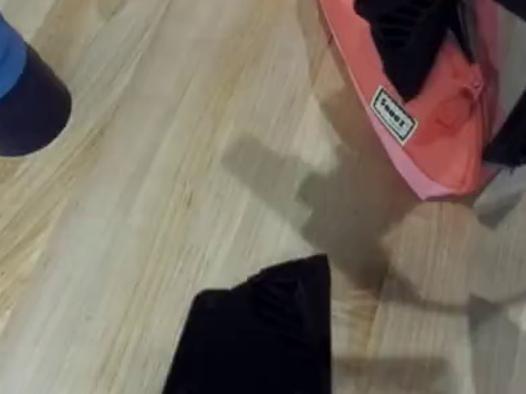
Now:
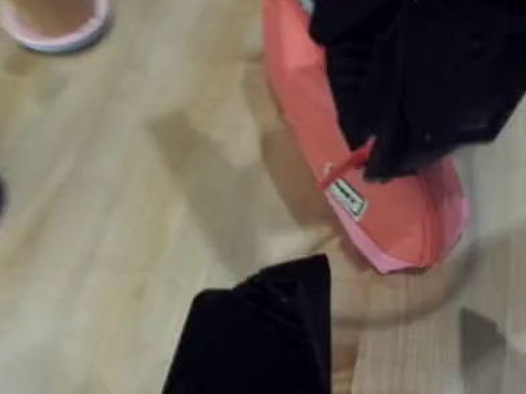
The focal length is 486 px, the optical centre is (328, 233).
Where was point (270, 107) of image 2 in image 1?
[322, 35]
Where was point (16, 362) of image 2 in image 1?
[78, 253]
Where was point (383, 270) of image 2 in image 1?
[422, 196]
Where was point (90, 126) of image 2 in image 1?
[149, 43]
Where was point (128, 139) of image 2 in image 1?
[185, 58]
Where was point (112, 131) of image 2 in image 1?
[170, 49]
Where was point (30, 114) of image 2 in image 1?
[94, 27]
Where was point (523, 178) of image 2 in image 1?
out of view
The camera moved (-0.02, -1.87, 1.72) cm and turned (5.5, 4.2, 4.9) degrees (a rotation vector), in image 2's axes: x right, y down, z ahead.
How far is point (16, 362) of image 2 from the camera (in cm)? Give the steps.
In image 1: (78, 253)
Lens distortion: small
Without the rotation = (78, 253) rotated by (-5.5, -4.2, -4.9) degrees = (33, 326)
Shift in y = 326 - 362 = -36 px
Pixels from centre = 326 - 233 = 93 px
Depth = (focal length * move down - pixels from centre * move ahead) / shift = (486 * (-1.87) - 93 * 1.72) / (-36) = (-908.82 - 159.96) / (-36) = -1068.78 / (-36) = 29.7 cm
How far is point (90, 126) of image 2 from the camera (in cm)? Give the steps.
In image 1: (149, 43)
Lens distortion: small
Without the rotation = (149, 43) rotated by (-5.5, -4.2, -4.9) degrees = (100, 107)
Shift in y = 107 - 126 = -19 px
Pixels from centre = 107 - 233 = -126 px
Depth = (focal length * move down - pixels from centre * move ahead) / shift = (486 * (-1.87) - (-126) * 1.72) / (-19) = (-908.82 - (-216.72)) / (-19) = -692.1 / (-19) = 36.4 cm
